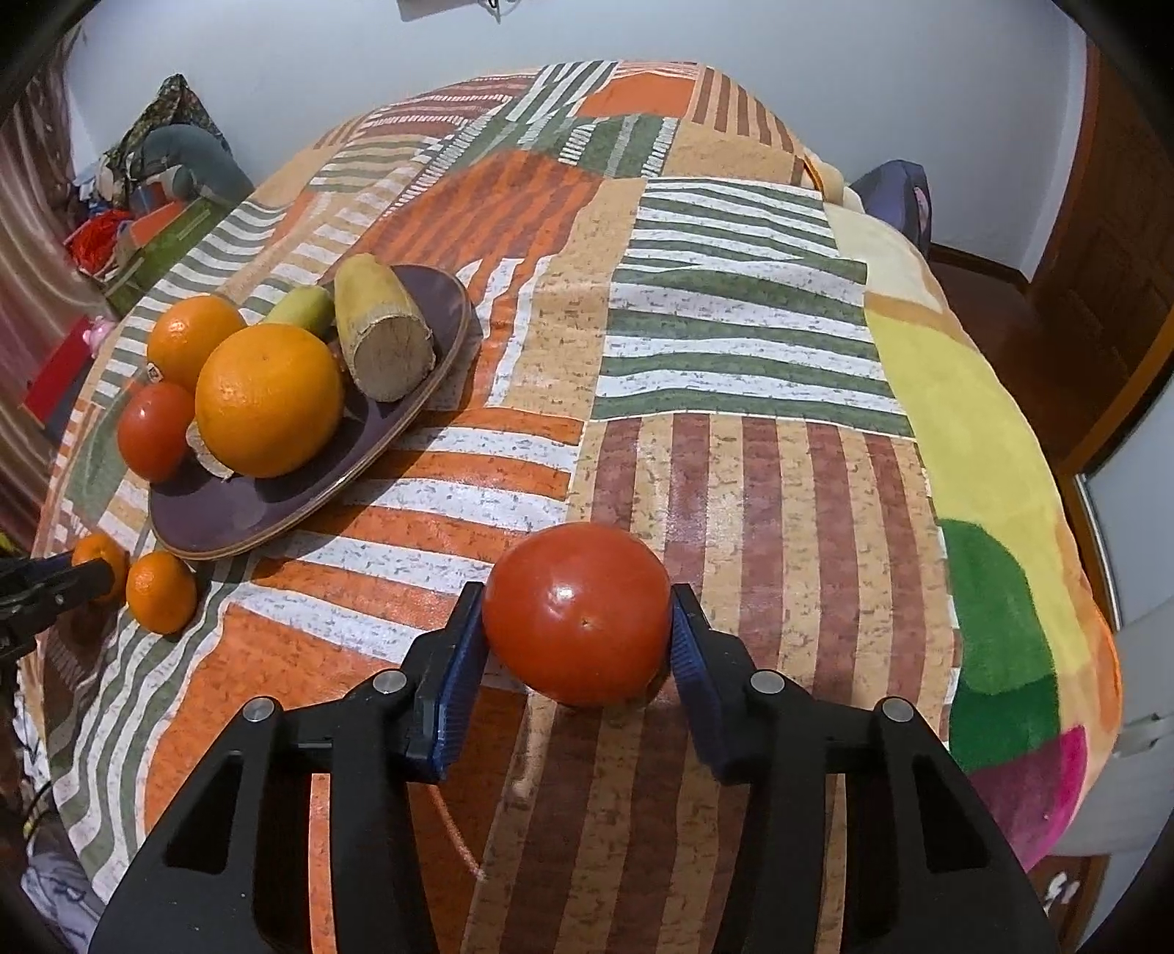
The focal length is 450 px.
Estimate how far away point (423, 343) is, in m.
0.154
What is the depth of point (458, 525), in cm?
13.7
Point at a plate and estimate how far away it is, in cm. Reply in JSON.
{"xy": [220, 514], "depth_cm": 15.2}
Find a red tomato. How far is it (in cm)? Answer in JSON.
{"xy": [577, 611], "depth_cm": 8.7}
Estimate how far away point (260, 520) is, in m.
0.142
